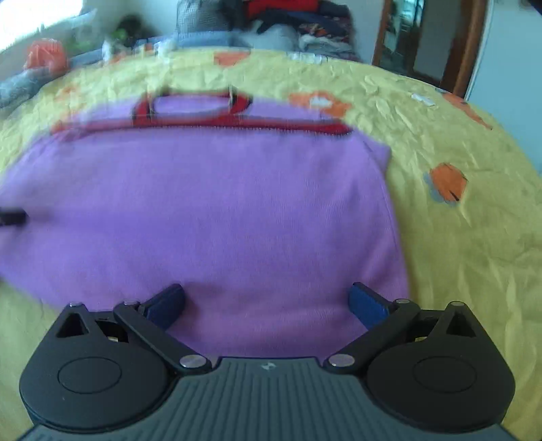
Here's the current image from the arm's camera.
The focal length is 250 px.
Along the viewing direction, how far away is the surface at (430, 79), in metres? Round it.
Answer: 2.71 meters
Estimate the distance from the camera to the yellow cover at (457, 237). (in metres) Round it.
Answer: 0.18 meters
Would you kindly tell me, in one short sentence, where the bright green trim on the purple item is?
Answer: The trim is actually red, and it runs along the far side of the purple item.
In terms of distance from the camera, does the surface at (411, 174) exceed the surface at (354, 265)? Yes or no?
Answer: Yes
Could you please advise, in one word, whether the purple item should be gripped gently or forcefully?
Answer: Gently
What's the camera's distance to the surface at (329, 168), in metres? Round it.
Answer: 0.22 meters
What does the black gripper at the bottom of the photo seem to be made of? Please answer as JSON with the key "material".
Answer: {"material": "plastic"}
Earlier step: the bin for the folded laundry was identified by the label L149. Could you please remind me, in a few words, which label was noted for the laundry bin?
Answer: Label L149
